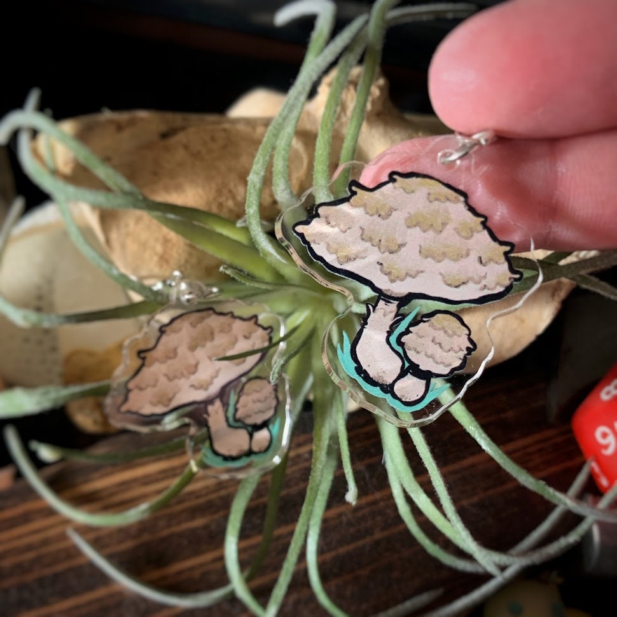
Would a 0.78 inches slot accommodate the clear acrylic charm at (404, 288) widthwise? Format: JSON
=> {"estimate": false}
Please tell me the depth of the clear acrylic charm at (404, 288) as seen from the camera. [inches] Format: JSON
=> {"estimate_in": 4.5}
